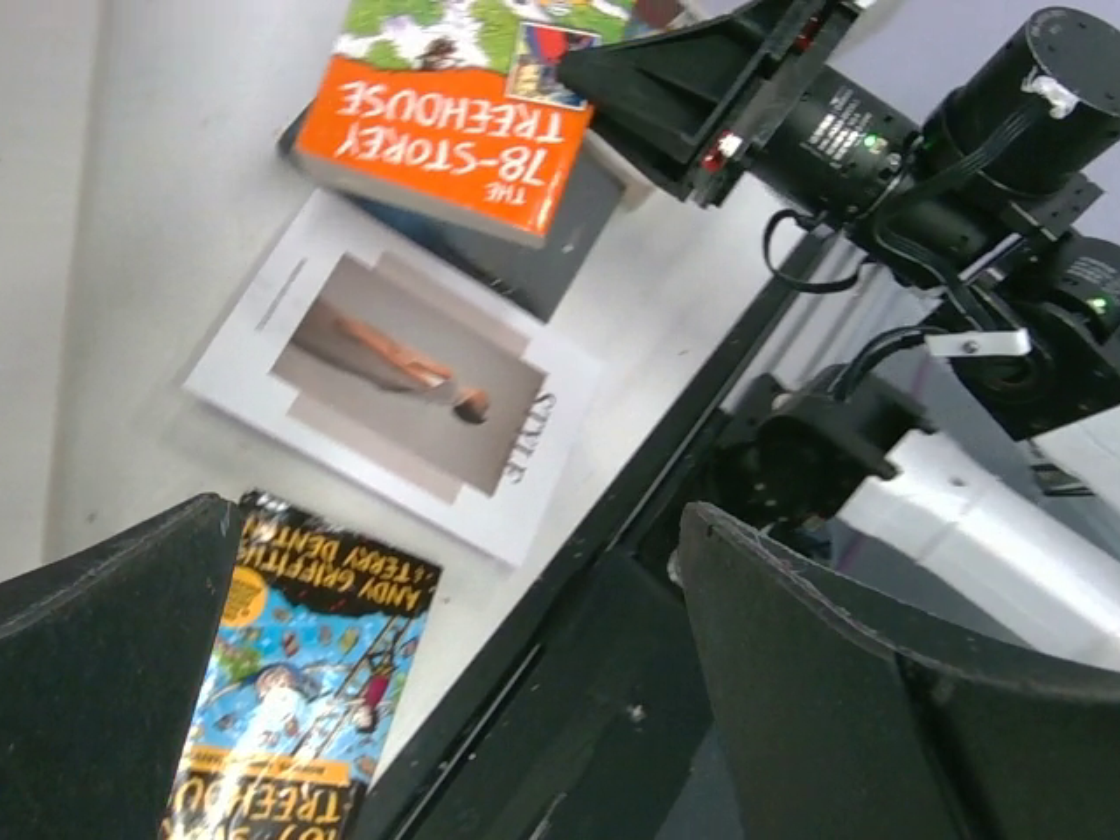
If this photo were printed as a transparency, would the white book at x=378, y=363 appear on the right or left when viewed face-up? left
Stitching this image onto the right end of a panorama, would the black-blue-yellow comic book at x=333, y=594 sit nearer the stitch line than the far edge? yes
